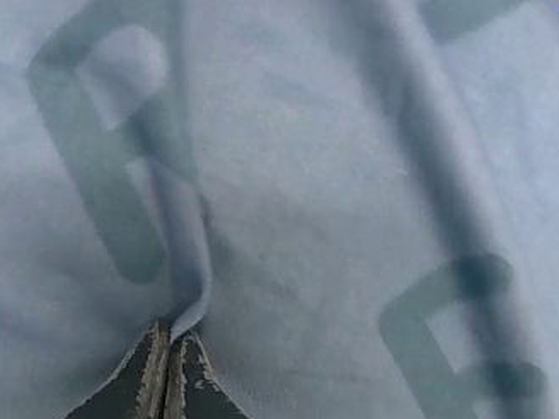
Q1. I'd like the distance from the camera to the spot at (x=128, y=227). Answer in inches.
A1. 7 inches

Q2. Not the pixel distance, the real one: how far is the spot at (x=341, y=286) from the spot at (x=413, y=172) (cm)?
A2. 4 centimetres

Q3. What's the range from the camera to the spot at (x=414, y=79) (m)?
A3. 0.19 metres

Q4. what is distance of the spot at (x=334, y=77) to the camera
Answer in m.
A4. 0.19 metres

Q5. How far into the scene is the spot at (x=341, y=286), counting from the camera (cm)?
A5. 18 centimetres

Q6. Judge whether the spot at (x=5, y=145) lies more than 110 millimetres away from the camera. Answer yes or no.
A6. yes

